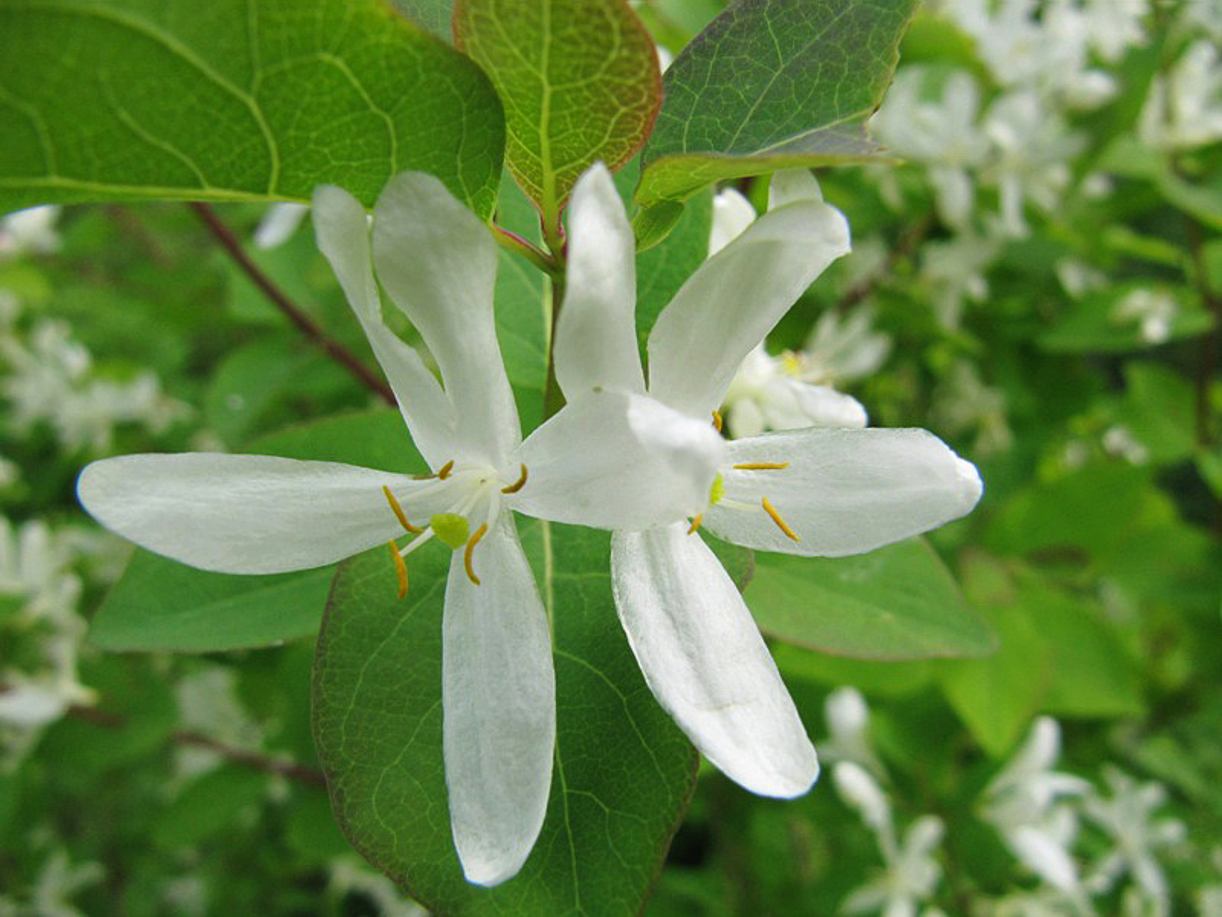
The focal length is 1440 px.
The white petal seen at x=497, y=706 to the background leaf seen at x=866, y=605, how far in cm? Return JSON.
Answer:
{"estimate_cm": 3.1}
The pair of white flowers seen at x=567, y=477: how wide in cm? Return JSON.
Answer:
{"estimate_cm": 3.9}
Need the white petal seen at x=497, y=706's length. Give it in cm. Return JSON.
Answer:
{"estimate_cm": 1.6}
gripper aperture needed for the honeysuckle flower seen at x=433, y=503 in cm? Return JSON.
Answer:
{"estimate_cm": 2.7}
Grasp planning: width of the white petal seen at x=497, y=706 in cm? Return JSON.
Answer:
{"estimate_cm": 0.5}
